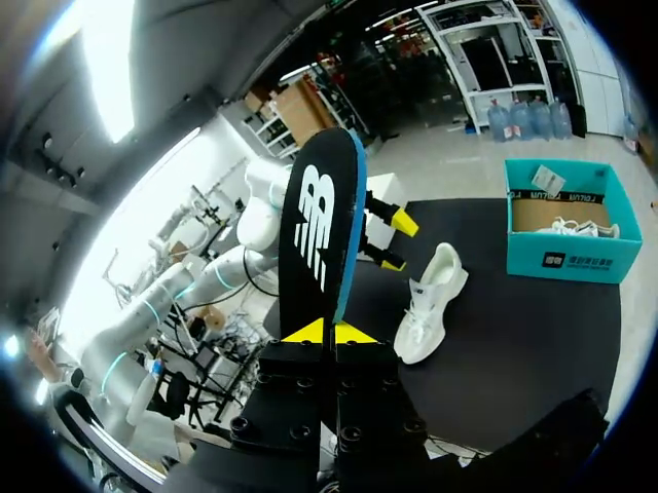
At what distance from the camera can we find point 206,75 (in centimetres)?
304.0

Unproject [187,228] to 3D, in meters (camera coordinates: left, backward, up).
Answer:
(2.915, -3.746, 0.282)

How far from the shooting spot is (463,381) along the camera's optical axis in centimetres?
32.4

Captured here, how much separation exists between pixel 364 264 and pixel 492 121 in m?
2.432

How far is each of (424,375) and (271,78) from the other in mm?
5804

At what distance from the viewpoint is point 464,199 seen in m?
0.657

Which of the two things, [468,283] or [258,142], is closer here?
[468,283]

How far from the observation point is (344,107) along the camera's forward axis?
3.099 meters

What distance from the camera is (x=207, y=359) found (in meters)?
1.526

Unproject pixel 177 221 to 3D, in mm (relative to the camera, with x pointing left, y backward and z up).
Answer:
(1126, -1308, 155)

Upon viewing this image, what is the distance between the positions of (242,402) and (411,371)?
5.994 ft

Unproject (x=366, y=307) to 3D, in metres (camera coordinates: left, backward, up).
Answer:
(-0.105, -0.619, -0.193)

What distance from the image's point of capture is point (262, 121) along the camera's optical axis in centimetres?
475.9

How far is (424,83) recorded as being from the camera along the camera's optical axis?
335.0 cm

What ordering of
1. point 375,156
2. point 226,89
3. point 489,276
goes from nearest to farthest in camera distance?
point 489,276, point 375,156, point 226,89

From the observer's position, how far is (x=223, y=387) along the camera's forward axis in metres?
1.542

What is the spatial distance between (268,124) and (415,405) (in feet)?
16.515

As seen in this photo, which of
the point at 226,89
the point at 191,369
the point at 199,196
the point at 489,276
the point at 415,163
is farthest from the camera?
the point at 226,89

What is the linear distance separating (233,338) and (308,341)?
2.405 m

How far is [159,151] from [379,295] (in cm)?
514.1

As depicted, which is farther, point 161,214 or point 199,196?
point 161,214

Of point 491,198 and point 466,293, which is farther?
point 491,198

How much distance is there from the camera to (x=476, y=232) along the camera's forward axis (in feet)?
1.801
